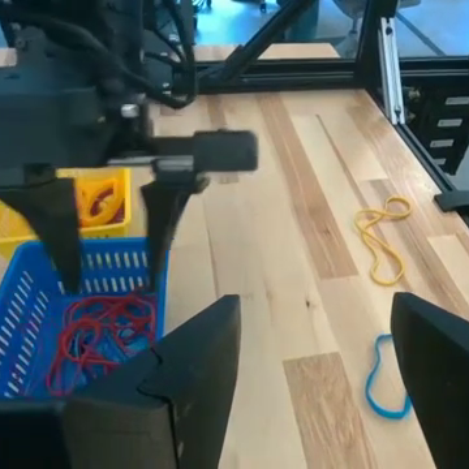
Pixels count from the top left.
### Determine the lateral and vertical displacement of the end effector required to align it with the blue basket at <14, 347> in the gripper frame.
left by 197 mm, down by 115 mm

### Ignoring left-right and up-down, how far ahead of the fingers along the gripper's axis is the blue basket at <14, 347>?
~150 mm

